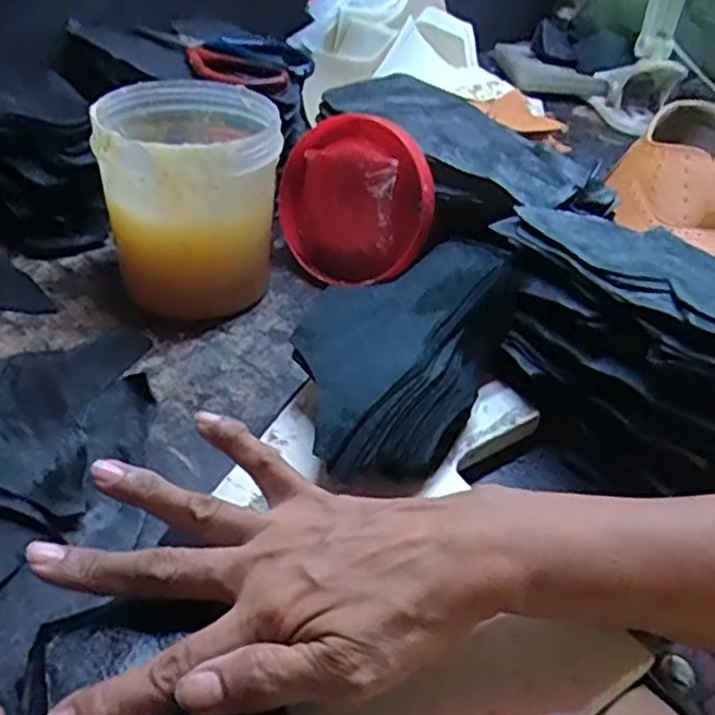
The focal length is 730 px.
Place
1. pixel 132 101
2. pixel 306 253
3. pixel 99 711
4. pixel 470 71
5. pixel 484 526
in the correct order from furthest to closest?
pixel 470 71 > pixel 306 253 > pixel 132 101 > pixel 484 526 > pixel 99 711

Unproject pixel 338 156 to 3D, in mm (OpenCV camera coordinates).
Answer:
(-14, -144, 530)

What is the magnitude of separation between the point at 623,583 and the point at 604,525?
24 millimetres

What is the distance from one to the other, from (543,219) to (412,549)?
253mm

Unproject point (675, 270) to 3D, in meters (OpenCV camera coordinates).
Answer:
(0.181, -0.049, 0.419)

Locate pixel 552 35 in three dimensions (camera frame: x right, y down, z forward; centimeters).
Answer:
(26.2, -43.4, 99.5)

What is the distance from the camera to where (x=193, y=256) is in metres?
0.483

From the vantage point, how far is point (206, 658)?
0.264 meters

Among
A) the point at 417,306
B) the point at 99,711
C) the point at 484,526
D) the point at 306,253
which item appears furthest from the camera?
the point at 306,253

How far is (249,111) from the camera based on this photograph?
1.702 feet

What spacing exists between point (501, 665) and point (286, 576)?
10.2 cm

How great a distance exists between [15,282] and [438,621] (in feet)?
1.345

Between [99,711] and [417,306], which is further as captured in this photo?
[417,306]

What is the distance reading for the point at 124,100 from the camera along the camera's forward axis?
1.631 ft

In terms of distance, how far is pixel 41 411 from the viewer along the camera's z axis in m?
0.431

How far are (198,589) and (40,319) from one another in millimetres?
293

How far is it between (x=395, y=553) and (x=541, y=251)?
0.228m

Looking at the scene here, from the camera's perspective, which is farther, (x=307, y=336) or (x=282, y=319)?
(x=282, y=319)

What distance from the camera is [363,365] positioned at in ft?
1.291

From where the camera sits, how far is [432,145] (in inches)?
20.94

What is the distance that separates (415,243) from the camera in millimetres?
522

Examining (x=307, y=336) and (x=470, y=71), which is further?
(x=470, y=71)

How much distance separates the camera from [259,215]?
48.3 centimetres
